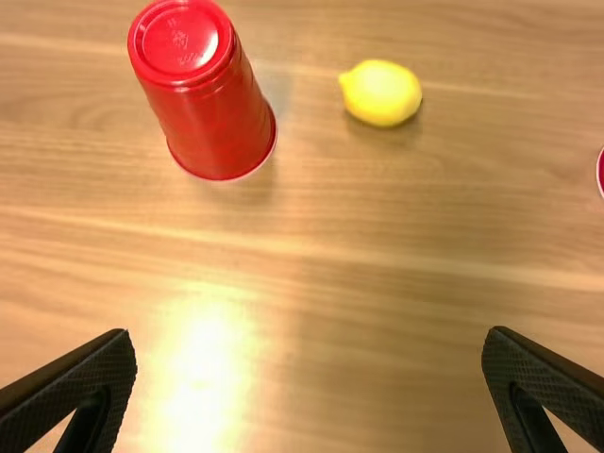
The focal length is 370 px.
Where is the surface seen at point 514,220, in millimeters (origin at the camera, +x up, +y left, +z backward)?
(4, -174, -305)

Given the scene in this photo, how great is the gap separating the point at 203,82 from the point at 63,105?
19.5cm

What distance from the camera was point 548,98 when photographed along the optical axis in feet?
1.090

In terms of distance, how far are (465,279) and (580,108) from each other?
0.644 feet

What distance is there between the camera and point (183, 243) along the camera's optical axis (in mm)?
297

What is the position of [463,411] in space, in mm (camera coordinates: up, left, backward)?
(-138, -117, -270)

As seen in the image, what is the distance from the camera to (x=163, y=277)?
29.0 centimetres

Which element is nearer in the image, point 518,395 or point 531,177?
point 518,395

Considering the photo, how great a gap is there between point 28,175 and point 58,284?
10.0 centimetres

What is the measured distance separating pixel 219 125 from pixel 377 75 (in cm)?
13.1

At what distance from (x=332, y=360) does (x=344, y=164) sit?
159 mm

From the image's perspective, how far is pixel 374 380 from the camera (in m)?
0.274

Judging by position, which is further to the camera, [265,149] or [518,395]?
[265,149]

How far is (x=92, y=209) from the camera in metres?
0.302

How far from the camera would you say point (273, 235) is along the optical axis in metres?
0.299

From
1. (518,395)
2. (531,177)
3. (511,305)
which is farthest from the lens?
(531,177)

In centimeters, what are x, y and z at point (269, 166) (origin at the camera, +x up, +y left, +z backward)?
(4.9, 3.0, -31.3)

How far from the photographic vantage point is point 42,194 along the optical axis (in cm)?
30.5

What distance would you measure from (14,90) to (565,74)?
50.1 cm

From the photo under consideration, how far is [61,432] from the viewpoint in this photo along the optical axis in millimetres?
58

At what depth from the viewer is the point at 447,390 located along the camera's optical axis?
0.273 metres

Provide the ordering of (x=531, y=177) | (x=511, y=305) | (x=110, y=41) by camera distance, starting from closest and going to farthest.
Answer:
(x=511, y=305) → (x=531, y=177) → (x=110, y=41)

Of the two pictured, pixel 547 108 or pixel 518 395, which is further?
pixel 547 108
